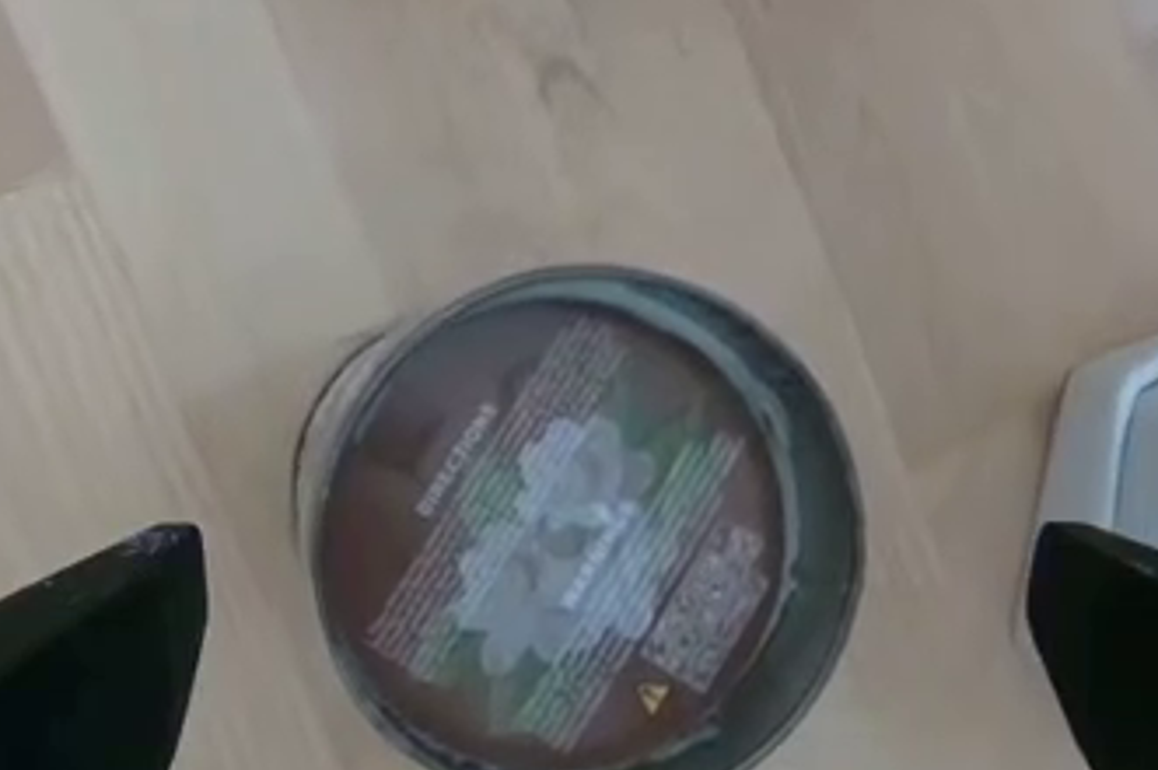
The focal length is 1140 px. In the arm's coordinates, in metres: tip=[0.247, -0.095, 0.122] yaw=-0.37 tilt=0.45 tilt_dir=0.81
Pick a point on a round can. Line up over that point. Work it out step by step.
Round can: pixel (579, 509)
Going straight down, the gripper lands at: (512, 528)
Offset right in the picture ≈ 0.010 m
Offset up in the picture ≈ 0.003 m
Picture right, in the arm's axes = (cos(yaw), sin(yaw)) = (cos(-0.37), sin(-0.37)) = (0.932, -0.362)
Picture up, in the arm's axes = (-sin(yaw), cos(yaw)) = (0.362, 0.932)
Move = offset right * picture right + offset up * picture up = 0.010 * (0.932, -0.362) + 0.003 * (0.362, 0.932) = (0.010, -0.001) m
Target = tip + move = (0.247, -0.095) + (0.010, -0.001) = (0.257, -0.096) m
Length of the move = sqrt(0.010^2 + (-0.001)^2) = 0.010 m
Lined up before moving (within 0.02 m)? 0.010 < 0.02, so yes
